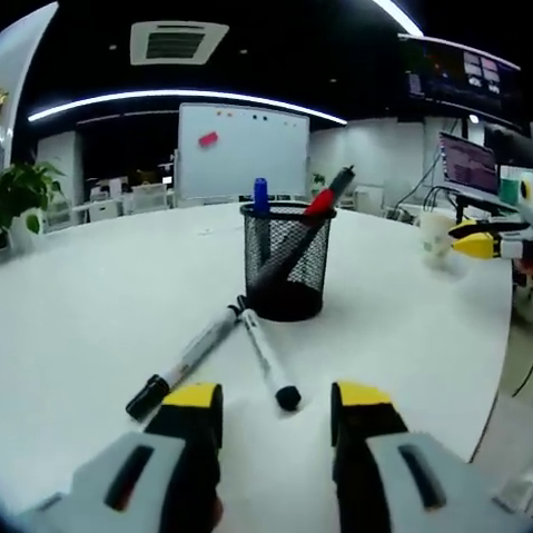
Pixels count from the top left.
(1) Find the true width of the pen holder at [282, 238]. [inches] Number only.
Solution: 2.8
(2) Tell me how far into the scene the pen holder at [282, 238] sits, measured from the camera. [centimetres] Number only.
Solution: 18.1
